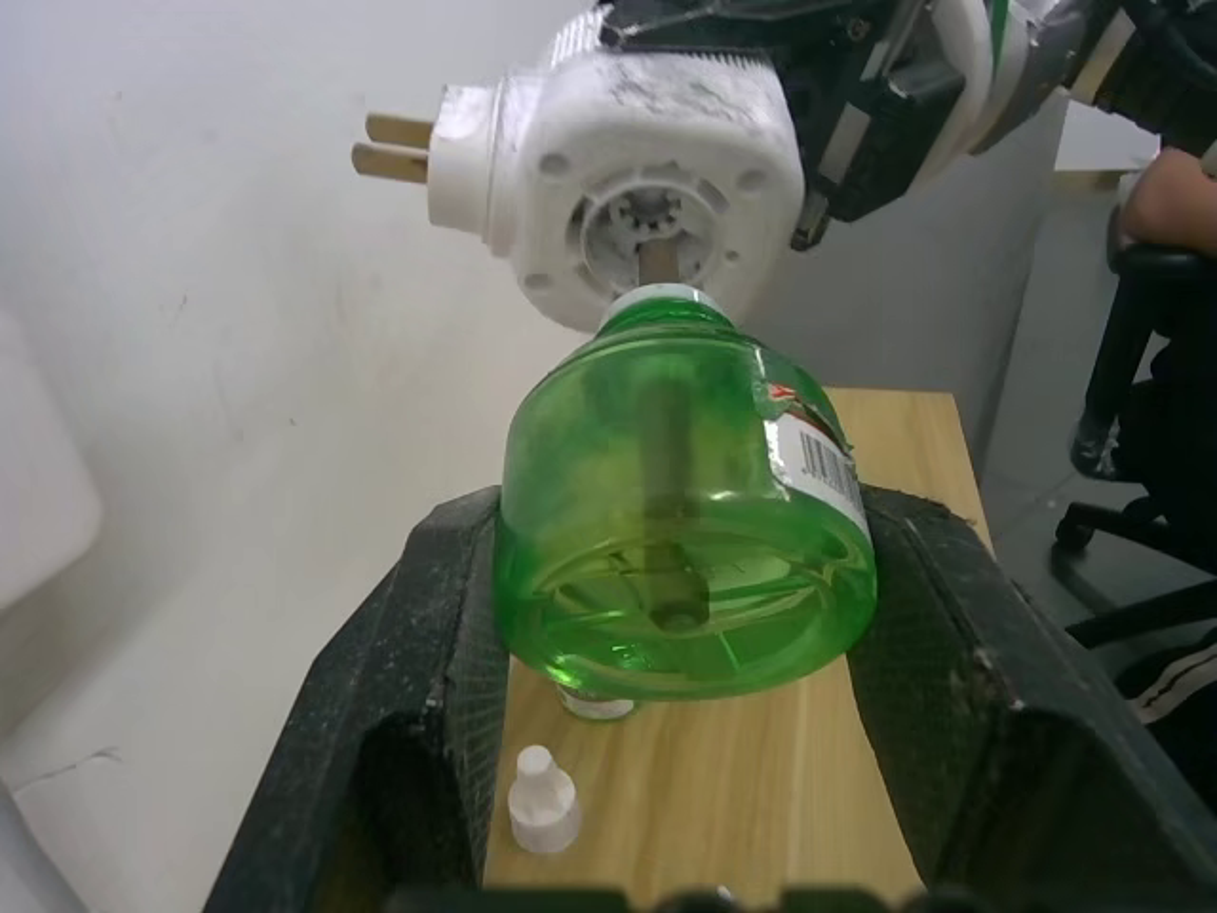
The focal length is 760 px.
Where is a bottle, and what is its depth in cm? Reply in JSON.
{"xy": [687, 556], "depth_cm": 7.5}
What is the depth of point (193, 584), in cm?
25.8
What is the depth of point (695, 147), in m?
0.129
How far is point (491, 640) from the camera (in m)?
0.082
